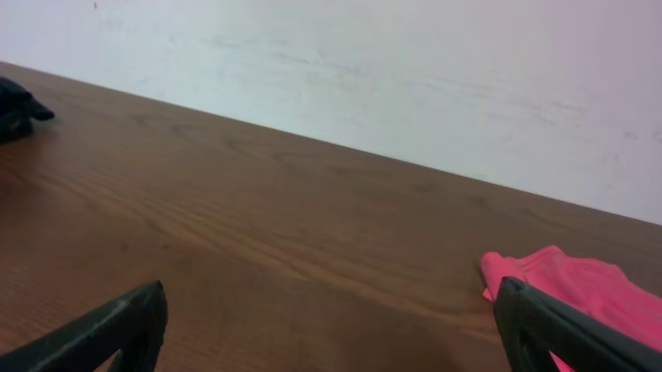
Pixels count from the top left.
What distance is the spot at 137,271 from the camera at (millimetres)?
Approximately 312 millimetres

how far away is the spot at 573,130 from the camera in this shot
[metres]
Approximately 0.509 metres

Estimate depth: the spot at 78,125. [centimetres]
Approximately 55.8 centimetres

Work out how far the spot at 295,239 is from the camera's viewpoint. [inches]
Approximately 15.1 inches

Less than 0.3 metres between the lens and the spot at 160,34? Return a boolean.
False

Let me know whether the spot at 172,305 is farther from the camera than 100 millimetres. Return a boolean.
True

